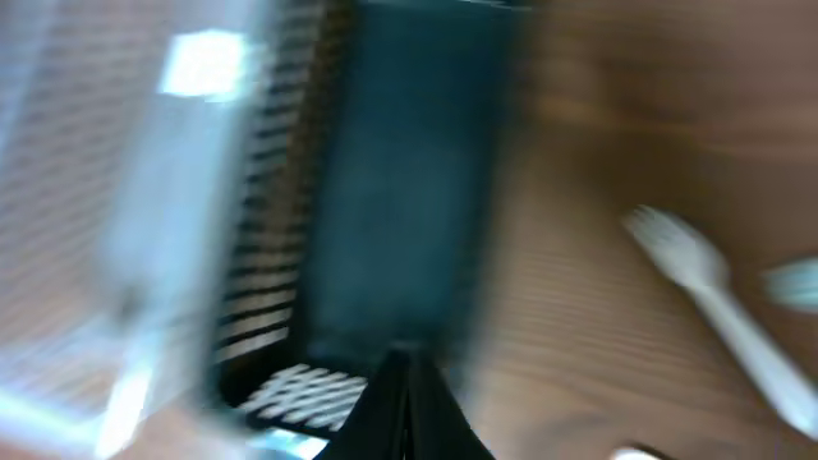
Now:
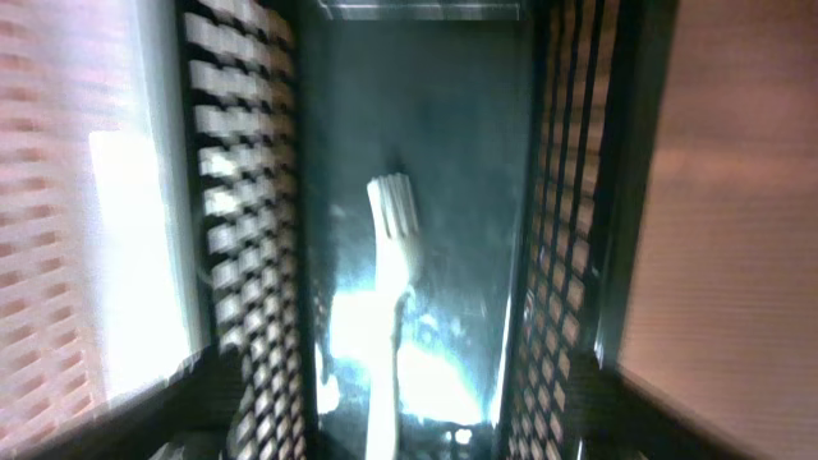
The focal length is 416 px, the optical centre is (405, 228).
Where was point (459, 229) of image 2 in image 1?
[381, 125]
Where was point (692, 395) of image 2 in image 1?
[536, 281]
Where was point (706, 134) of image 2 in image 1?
[544, 90]
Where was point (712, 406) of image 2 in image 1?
[551, 293]
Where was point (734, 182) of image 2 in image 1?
[562, 122]
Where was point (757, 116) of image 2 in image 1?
[574, 84]
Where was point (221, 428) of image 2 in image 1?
on the gripper
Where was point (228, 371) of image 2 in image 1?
on the gripper
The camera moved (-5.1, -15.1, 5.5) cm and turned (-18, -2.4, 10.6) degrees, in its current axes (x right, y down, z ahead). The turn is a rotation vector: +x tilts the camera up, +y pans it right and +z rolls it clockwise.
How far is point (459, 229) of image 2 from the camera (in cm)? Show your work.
Match in image 1: (381, 125)
Lens distortion: small
Corrected for the turn = (381, 125) rotated by (18, 2.4, -10.6) degrees = (362, -24)
Shift in y = -24 - 229 = -253 px
Pixels from centre = -24 - 228 = -252 px
Depth = (focal length × move down - pixels from centre × move ahead) / shift = (416 × (-15.1) - (-252) × 5.5) / (-253) = (-6281.6 - (-1386)) / (-253) = -4895.6 / (-253) = 19.4 cm
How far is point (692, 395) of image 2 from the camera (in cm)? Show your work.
Match in image 1: (536, 281)
Lens distortion: small
Corrected for the turn = (536, 281) rotated by (18, 2.4, -10.6) degrees = (554, 122)
Shift in y = 122 - 395 = -273 px
Pixels from centre = 122 - 228 = -106 px
Depth = (focal length × move down - pixels from centre × move ahead) / shift = (416 × (-15.1) - (-106) × 5.5) / (-273) = (-6281.6 - (-583)) / (-273) = -5698.6 / (-273) = 20.9 cm
